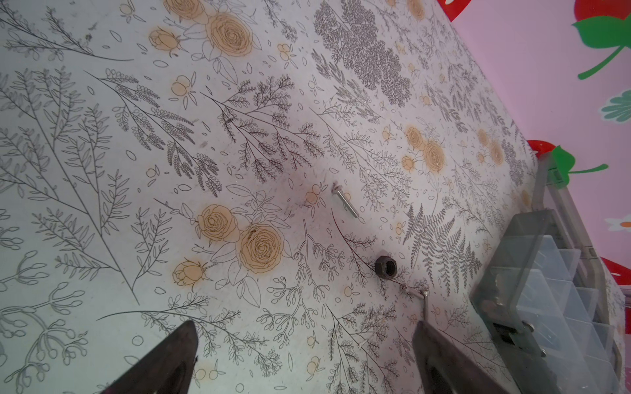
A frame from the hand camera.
**Identify the silver screw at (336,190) and give its position relative to the camera as x, y, z in cm, using the axes x right, y down, z forward.**
[2.8, -1.2, 22.2]

**In cm, what is the displacement from the camera's optical center to the black nut? Use the axes x right, y down, z forward.**
[8.5, 6.7, 24.0]

